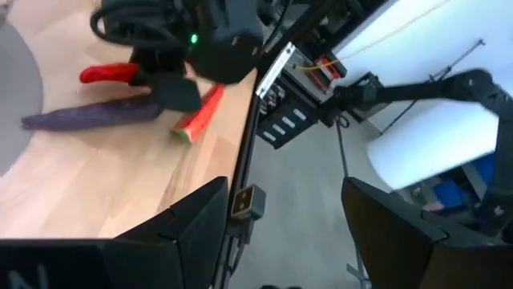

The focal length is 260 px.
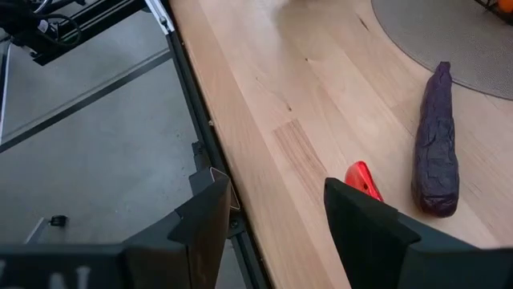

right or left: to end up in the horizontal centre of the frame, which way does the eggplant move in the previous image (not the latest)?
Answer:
right
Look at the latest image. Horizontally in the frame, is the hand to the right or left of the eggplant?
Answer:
left
